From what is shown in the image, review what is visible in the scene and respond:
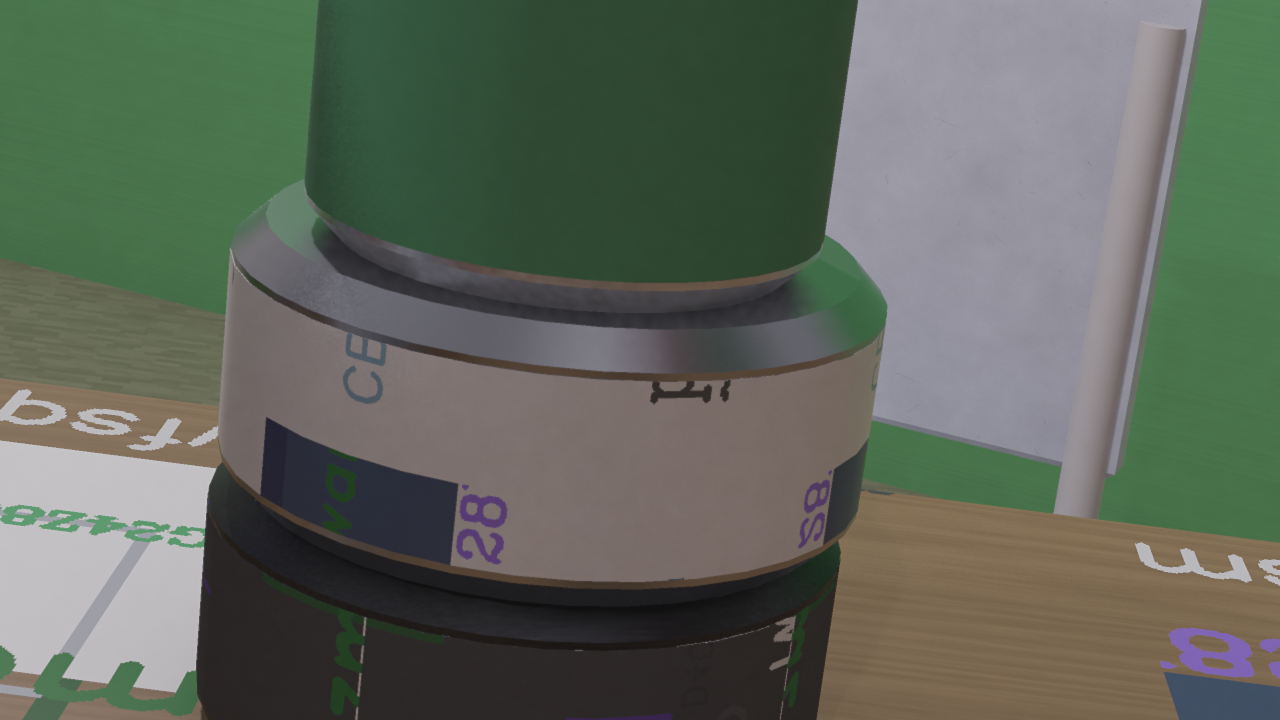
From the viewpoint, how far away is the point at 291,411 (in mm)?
308

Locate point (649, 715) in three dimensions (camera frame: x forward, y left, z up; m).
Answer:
(0.312, -0.001, -0.043)

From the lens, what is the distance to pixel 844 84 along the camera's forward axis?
31.5 centimetres

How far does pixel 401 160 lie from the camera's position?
0.297 meters

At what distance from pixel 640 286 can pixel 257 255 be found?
51mm

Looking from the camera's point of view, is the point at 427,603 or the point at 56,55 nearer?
the point at 427,603

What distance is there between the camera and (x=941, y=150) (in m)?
1.613

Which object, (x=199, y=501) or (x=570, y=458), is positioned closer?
(x=570, y=458)

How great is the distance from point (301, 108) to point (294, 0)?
140mm

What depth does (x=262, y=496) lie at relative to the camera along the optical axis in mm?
315

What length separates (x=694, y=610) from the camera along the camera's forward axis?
31.4 centimetres

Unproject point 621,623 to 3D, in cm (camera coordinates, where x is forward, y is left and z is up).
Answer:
(30.9, 0.2, -3.2)

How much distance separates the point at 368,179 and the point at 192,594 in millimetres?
104

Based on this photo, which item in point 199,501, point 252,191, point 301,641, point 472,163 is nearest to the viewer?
point 472,163

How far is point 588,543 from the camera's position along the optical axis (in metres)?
0.299

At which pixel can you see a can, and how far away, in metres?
(543, 423), 0.294 metres

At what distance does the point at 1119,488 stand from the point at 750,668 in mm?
2750

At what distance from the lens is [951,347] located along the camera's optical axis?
5.385 feet
